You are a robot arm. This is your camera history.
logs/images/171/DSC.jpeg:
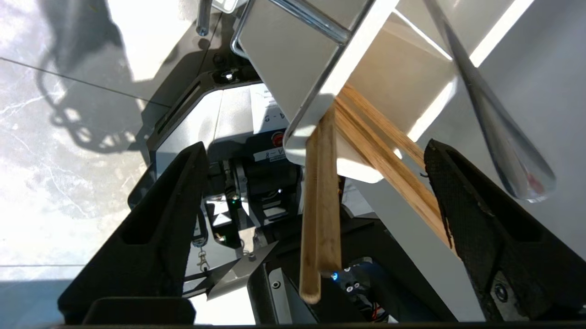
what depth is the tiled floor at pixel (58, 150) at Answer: 68.0 cm
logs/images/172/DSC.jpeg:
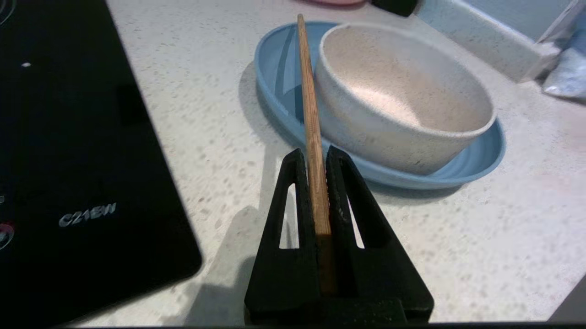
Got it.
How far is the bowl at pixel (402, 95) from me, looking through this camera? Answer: 25.1 cm
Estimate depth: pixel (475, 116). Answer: 19.8 cm
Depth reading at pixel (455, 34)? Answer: 44.7 cm
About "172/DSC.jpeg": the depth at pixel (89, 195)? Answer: 13.5 cm
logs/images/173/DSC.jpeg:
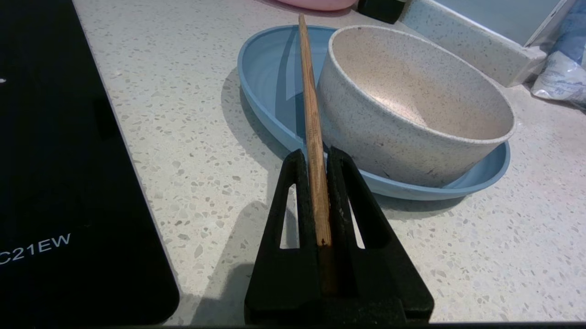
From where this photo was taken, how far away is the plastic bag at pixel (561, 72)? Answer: 35.9 cm
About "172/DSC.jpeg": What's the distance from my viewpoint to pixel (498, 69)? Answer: 40.4 cm
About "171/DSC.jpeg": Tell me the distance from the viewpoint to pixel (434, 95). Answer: 16.6 cm
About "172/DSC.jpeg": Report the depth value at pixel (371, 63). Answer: 24.1 cm
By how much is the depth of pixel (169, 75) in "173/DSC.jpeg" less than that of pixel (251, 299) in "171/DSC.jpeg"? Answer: 16.6 cm
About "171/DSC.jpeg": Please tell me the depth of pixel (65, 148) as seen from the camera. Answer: 68.1 cm
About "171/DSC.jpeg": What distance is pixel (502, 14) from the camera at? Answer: 14.3 cm
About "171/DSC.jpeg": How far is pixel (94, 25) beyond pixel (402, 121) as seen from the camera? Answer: 39.2 cm
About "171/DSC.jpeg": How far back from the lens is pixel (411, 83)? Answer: 17.5 cm
